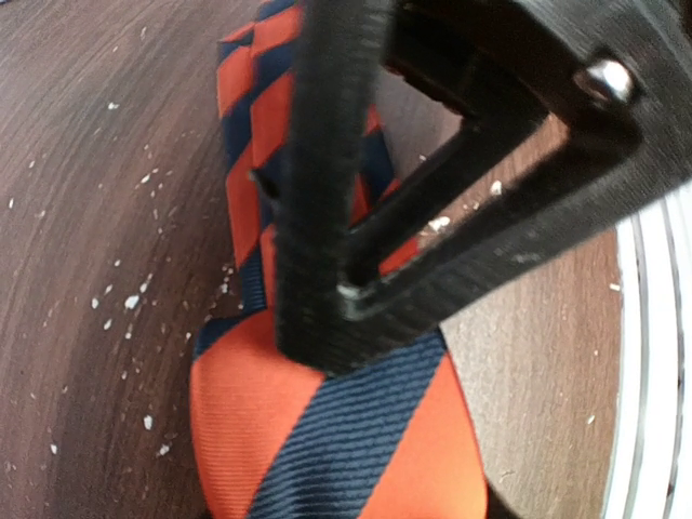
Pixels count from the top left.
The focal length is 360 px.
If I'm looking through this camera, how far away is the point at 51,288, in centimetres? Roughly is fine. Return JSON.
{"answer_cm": 10}
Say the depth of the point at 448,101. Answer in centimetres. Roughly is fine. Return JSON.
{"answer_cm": 8}
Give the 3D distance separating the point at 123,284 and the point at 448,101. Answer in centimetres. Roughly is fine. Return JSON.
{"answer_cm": 12}
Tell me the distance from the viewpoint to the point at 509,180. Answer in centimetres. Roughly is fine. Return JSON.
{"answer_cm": 14}
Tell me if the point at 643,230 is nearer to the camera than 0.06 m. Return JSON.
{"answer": false}
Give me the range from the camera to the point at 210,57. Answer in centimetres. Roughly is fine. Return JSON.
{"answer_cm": 15}
